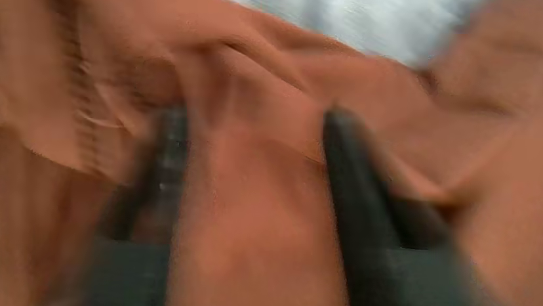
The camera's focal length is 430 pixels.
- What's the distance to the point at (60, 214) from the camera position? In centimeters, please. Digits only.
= 16.0
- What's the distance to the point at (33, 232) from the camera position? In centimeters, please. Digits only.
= 15.7
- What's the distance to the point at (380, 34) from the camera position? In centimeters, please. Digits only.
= 25.9
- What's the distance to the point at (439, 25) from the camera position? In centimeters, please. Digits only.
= 27.9
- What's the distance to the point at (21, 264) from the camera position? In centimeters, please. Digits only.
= 15.5
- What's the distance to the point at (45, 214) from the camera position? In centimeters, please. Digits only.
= 15.8
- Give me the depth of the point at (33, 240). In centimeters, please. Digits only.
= 15.7
